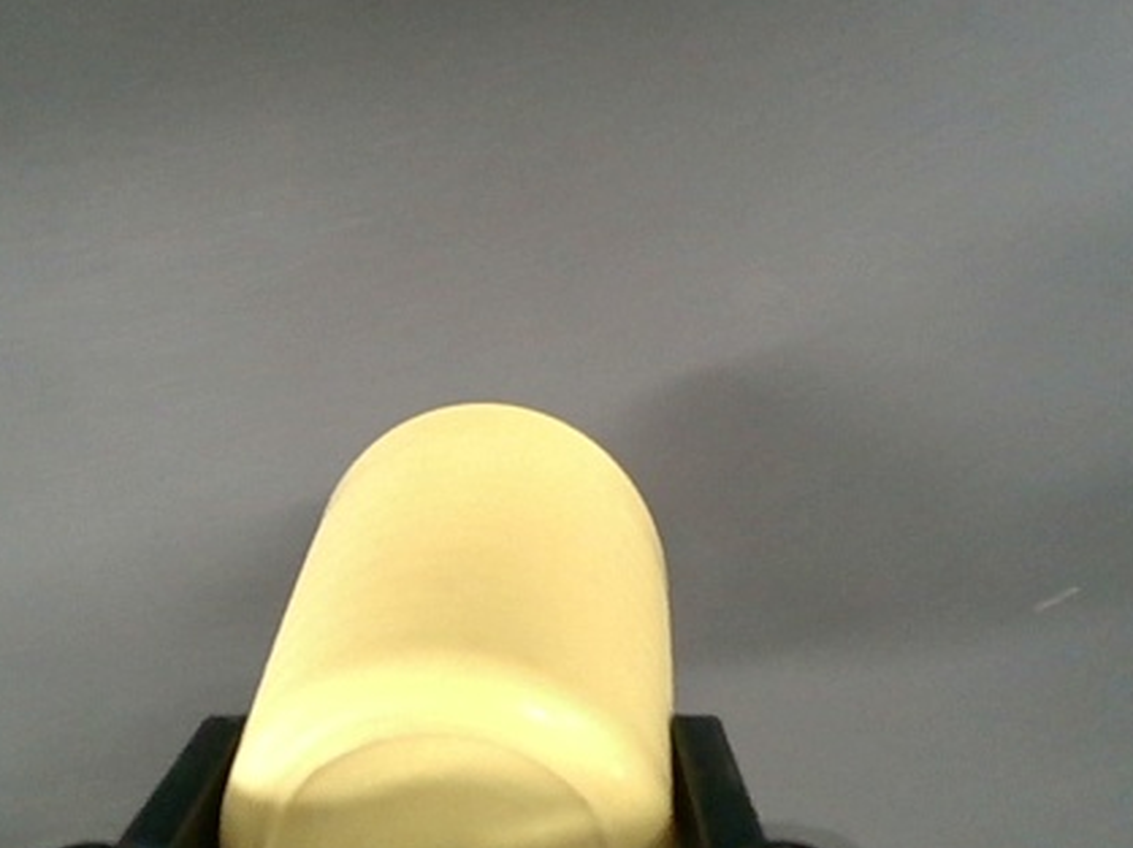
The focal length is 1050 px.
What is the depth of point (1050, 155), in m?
0.267
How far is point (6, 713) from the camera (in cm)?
31.7
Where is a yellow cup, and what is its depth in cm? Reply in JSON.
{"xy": [451, 841], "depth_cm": 12.6}
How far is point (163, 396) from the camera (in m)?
0.298
